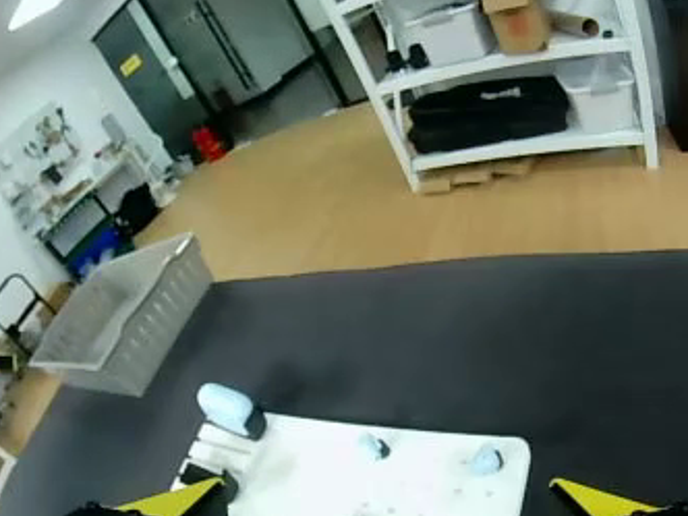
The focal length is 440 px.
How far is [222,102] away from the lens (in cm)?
438.9

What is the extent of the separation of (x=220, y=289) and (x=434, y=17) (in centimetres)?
148.6

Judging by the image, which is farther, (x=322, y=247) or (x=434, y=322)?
(x=322, y=247)

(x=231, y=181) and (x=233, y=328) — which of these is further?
(x=231, y=181)

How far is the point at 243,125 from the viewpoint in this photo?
4.522m

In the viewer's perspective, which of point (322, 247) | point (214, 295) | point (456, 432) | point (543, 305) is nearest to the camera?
point (456, 432)

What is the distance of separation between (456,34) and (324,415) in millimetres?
1659

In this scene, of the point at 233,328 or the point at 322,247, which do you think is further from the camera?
the point at 322,247

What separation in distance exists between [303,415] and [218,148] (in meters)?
4.723

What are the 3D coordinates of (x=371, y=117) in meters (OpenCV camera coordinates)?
(0.196, -1.137, 3.400)

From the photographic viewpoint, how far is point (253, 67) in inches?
157.79

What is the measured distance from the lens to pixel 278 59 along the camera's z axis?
387.6 cm

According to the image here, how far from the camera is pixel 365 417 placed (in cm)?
32.2

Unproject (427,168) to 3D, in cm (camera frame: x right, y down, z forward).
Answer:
(40.8, -45.6, 215.7)

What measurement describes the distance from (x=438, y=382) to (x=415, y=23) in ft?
5.586

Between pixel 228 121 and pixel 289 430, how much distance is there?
466.0 centimetres

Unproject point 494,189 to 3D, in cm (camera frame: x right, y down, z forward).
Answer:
(65.4, -32.0, 186.3)

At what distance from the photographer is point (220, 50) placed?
13.015 ft

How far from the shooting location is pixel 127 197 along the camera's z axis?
4183 mm

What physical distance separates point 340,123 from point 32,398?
3275 millimetres

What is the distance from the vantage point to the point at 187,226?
343.8 cm

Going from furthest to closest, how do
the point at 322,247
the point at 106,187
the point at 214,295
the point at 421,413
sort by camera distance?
the point at 106,187, the point at 322,247, the point at 214,295, the point at 421,413

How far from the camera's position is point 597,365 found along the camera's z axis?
26.0cm
